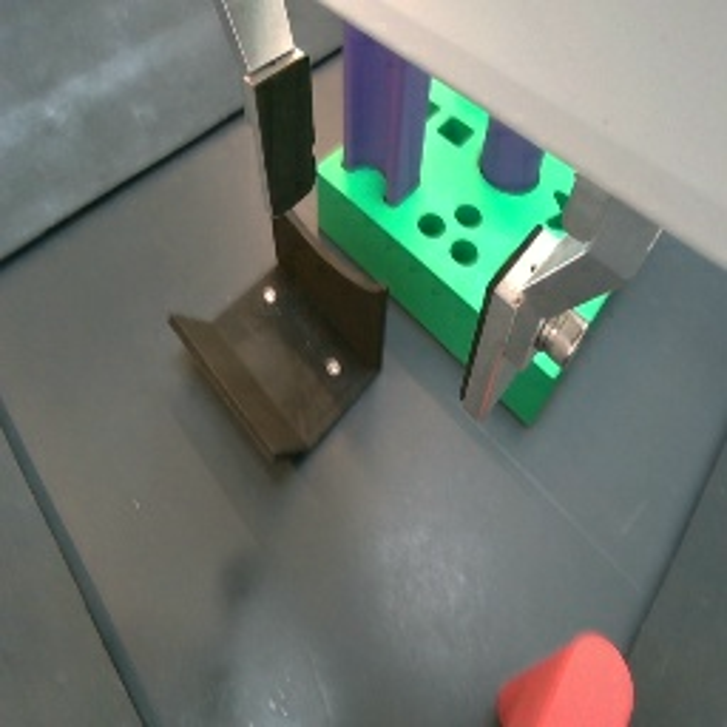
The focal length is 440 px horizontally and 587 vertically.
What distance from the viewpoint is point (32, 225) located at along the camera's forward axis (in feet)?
1.30

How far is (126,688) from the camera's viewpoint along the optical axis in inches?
9.94

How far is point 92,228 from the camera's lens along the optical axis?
41.3 cm

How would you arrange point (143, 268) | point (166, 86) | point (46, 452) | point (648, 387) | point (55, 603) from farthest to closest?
point (166, 86), point (143, 268), point (648, 387), point (46, 452), point (55, 603)

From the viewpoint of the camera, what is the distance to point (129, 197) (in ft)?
1.42

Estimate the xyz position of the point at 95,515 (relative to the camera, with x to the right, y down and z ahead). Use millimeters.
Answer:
(-175, 77, 295)

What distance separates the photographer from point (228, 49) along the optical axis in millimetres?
480

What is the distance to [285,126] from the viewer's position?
0.503ft

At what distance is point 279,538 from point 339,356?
11.2cm

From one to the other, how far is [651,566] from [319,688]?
0.22 meters

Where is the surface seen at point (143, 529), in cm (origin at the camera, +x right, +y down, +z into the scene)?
(-14.0, 8.3, 29.2)

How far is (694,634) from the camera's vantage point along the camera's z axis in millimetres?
244

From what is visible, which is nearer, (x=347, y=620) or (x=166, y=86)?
(x=347, y=620)

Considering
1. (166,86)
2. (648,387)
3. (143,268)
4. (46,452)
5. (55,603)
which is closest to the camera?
(55,603)

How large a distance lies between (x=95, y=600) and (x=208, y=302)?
0.19 m

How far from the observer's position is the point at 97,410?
13.00 inches

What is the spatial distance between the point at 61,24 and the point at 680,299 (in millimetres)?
588

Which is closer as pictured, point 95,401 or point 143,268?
point 95,401

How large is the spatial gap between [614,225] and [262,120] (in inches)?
4.39

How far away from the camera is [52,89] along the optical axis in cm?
40.2

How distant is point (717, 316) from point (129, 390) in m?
0.49

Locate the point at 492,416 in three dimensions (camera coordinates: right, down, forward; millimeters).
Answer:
(103, 30, 333)

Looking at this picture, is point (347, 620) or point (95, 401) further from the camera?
point (95, 401)
